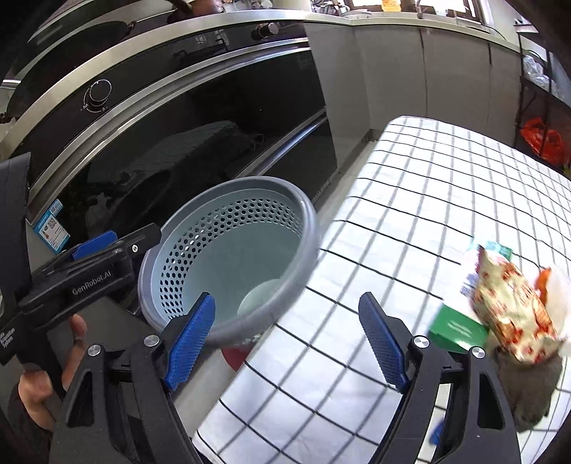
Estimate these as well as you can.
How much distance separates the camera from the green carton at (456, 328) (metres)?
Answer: 0.116
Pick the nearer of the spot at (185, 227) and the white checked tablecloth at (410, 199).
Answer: white checked tablecloth at (410, 199)
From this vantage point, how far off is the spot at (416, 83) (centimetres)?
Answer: 73.7
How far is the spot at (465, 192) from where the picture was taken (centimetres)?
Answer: 23.2
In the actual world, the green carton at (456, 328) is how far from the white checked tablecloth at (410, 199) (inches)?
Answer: 7.3
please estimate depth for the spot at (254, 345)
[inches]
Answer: 8.0
